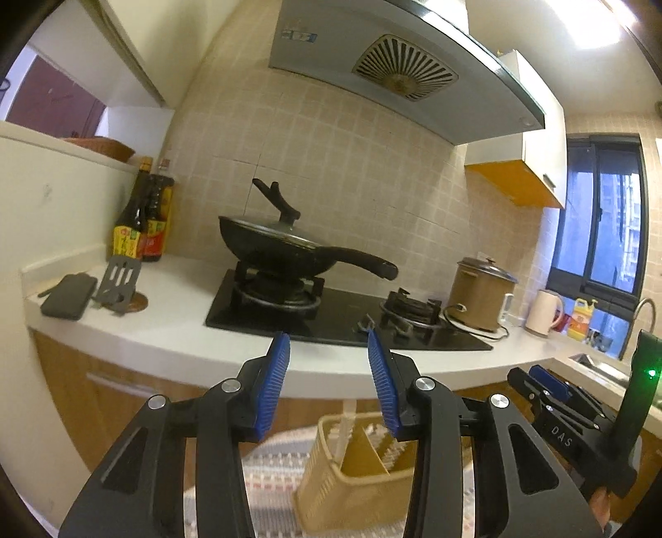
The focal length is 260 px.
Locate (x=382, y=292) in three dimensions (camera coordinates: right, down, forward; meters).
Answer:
(0.214, 0.073, 1.029)

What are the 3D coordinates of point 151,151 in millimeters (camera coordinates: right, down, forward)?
(-598, -413, 621)

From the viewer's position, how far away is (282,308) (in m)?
0.532

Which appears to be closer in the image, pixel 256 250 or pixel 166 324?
pixel 166 324

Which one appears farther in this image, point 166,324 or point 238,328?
point 238,328

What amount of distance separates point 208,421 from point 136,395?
14.39 inches

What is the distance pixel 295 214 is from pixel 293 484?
1.786 feet

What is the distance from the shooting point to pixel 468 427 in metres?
0.062

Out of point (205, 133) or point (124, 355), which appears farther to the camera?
point (205, 133)

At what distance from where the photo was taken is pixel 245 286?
1.934 feet

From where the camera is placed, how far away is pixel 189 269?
634 mm

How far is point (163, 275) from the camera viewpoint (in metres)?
0.519

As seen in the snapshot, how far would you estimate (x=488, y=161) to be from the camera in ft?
2.890

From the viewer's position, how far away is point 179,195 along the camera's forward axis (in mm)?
723

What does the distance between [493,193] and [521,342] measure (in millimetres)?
793

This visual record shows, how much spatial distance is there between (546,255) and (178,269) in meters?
1.766

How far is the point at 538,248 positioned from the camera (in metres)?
1.065

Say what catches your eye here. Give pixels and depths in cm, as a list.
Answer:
- range hood [372, 70]: 65.9 cm
- white counter [166, 327]: 31.2 cm
- grey slotted spatula [120, 277]: 30.0 cm
- sauce bottles [141, 224]: 47.9 cm
